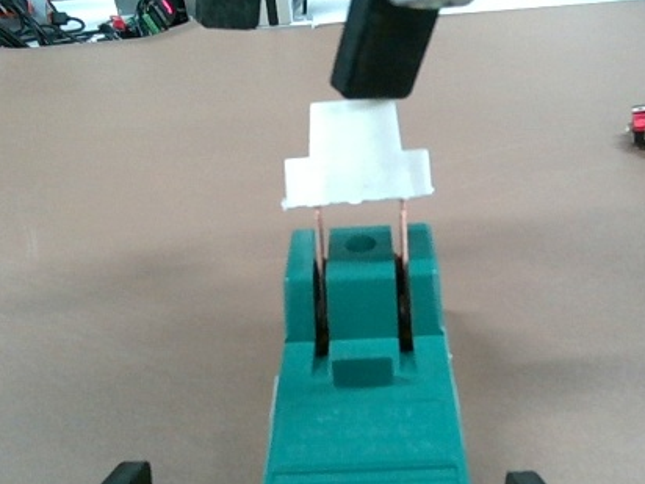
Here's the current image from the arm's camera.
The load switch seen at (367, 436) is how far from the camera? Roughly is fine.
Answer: Somewhere near 129 mm.
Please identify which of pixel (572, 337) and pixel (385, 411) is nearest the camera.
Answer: Pixel (385, 411), I think.
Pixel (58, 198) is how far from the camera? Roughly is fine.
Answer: I'd say 336 mm.
